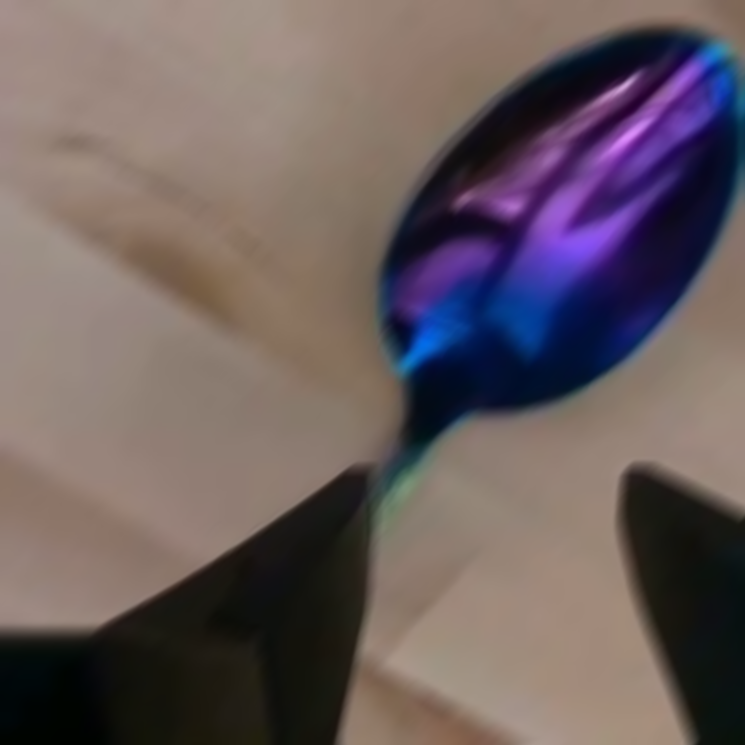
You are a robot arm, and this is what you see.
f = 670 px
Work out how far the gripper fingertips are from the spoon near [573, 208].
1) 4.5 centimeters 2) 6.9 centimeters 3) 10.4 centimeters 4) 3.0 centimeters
1)
